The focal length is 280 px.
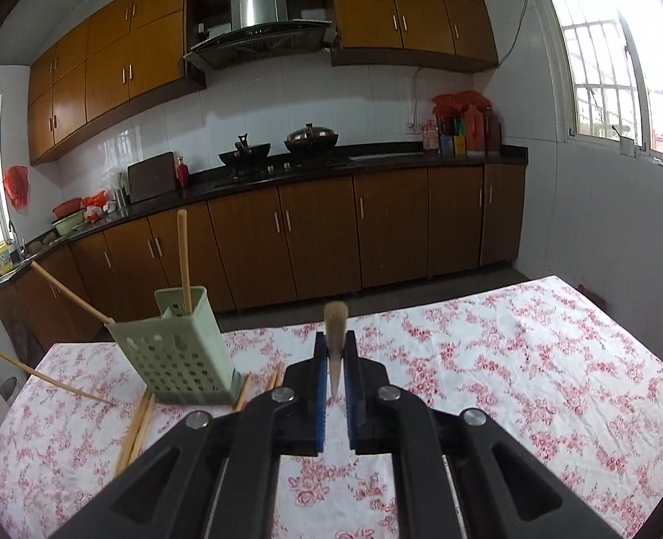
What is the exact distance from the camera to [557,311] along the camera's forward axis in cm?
36.8

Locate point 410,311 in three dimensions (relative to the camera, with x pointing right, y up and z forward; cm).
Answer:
(13.1, -6.9, 44.5)

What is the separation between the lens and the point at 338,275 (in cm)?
153.9

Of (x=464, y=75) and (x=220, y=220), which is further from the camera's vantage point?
(x=464, y=75)

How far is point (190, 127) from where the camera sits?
1.55m

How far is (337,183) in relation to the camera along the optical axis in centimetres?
131.6

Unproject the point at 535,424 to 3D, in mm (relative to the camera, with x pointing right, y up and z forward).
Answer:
(224, -171, 207)

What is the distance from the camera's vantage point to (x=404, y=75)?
156.8cm

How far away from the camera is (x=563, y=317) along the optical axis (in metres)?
0.35

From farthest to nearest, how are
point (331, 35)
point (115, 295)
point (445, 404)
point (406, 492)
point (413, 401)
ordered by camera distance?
point (115, 295) → point (331, 35) → point (445, 404) → point (413, 401) → point (406, 492)

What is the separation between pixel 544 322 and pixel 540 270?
146.1cm

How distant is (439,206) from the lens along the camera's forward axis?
142.5cm

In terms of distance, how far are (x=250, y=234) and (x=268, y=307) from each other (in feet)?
1.60

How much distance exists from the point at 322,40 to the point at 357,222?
118.0 cm

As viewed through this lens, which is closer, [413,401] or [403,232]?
[413,401]

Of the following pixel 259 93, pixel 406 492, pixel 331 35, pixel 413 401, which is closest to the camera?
pixel 406 492

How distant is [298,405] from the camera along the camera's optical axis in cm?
7.6

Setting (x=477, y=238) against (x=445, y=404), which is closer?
(x=445, y=404)

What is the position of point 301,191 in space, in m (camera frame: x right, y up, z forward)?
(-0.147, 0.379, 1.314)

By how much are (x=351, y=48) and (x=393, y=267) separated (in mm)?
1308

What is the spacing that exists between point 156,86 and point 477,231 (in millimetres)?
2115

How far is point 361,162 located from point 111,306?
6.033ft

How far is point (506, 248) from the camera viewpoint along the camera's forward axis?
5.234ft
